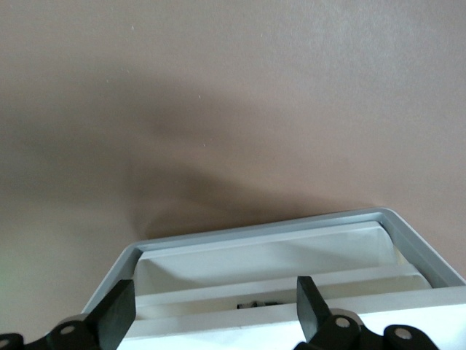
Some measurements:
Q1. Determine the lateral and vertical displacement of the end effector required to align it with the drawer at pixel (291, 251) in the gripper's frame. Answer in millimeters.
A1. 66 to the right and 22 down

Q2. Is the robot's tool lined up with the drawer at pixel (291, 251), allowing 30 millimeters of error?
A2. no

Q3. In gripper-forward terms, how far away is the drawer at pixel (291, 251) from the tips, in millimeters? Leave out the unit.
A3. 116

